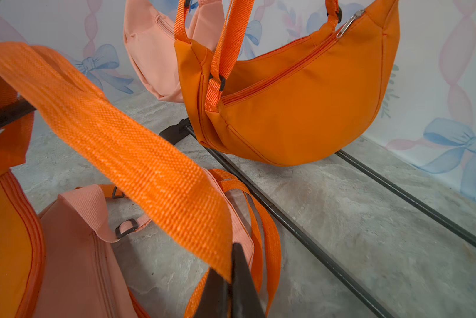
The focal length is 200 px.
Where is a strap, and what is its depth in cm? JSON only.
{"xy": [164, 182], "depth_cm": 7.7}
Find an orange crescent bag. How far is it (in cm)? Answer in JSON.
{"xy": [278, 108], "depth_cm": 29.2}
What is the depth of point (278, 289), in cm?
27.0
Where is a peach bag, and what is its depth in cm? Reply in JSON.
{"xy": [149, 28], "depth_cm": 39.9}
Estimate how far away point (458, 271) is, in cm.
29.5
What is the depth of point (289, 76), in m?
0.28
